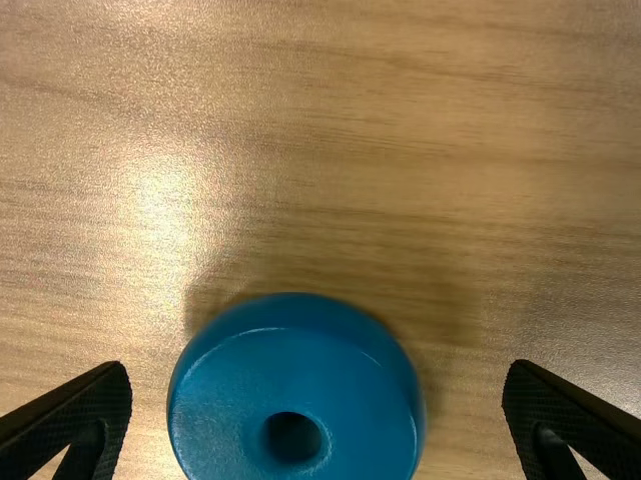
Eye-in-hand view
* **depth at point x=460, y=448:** 12 cm
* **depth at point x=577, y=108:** 9 cm
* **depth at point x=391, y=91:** 9 cm
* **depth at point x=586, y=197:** 9 cm
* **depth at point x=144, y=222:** 11 cm
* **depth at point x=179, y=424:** 10 cm
